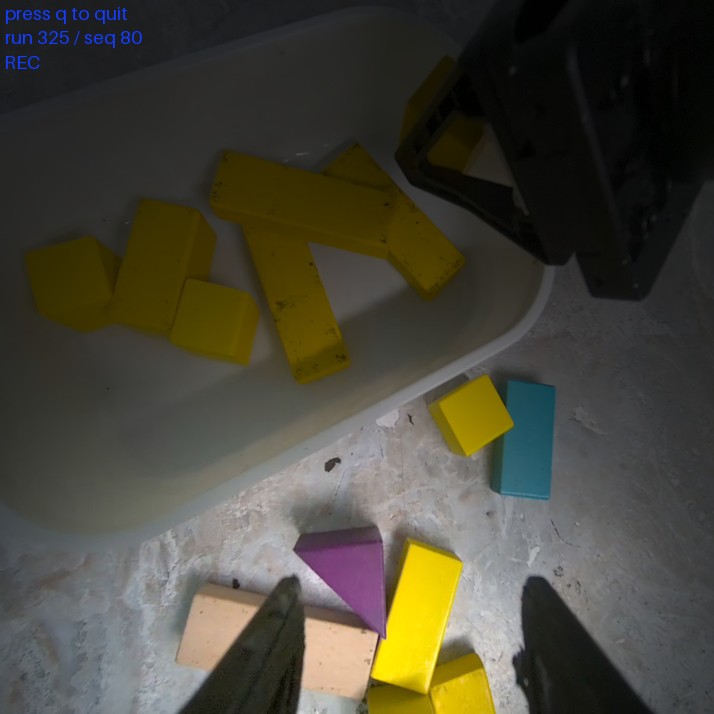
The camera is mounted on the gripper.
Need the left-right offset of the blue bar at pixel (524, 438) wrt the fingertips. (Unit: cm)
right 6.2 cm

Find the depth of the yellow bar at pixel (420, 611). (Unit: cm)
20.1 cm

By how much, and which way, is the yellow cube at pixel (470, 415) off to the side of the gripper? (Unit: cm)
right 3.0 cm

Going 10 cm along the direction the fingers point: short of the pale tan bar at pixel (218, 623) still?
no

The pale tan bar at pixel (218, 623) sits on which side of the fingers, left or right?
left

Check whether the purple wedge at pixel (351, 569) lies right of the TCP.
no

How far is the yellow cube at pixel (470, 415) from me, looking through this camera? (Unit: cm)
20.4 cm

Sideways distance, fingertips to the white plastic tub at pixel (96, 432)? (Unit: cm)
left 15.5 cm

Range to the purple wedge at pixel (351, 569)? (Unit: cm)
18.5 cm

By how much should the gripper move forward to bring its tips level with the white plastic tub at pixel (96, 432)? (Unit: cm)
9.9 cm

